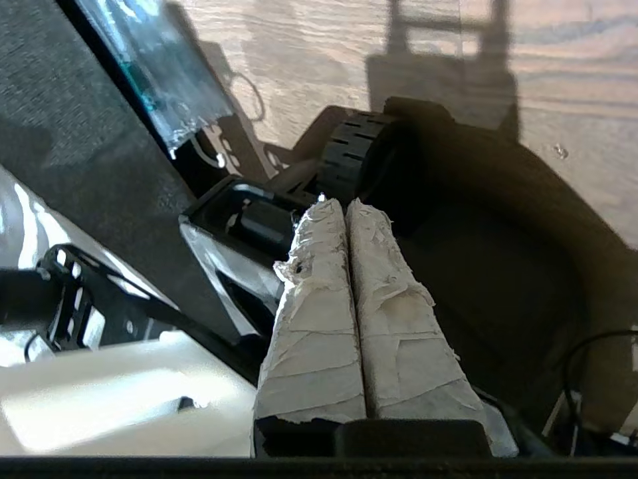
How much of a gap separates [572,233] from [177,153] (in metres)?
0.70

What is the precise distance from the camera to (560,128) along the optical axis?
0.40 m

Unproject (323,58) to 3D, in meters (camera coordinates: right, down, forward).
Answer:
(0.005, -0.217, 0.519)

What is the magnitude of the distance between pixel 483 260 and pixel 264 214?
246 millimetres

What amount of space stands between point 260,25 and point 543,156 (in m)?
0.37

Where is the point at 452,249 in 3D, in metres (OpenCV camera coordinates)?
(0.150, 0.012, 0.489)

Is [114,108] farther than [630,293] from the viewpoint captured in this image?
Yes

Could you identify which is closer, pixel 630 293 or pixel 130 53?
pixel 630 293

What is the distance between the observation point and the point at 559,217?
47.8 cm

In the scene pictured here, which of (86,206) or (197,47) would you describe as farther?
(86,206)

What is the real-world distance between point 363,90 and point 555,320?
13.09 inches

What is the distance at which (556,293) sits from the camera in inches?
18.50

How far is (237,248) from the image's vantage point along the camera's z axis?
41.0 cm

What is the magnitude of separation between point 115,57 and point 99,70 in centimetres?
3.6

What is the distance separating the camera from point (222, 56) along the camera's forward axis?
25.33 inches

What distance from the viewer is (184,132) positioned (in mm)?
760

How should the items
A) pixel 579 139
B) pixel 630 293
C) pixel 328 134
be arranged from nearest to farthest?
pixel 579 139 < pixel 630 293 < pixel 328 134

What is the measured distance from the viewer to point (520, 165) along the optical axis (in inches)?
18.05

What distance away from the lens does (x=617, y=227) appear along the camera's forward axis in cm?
44.4

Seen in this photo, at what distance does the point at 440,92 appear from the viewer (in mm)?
451

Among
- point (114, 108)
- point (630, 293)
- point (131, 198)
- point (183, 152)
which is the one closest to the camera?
point (630, 293)

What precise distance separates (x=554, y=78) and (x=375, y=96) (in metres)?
0.20

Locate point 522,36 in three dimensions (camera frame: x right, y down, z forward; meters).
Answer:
(0.168, -0.168, 0.359)
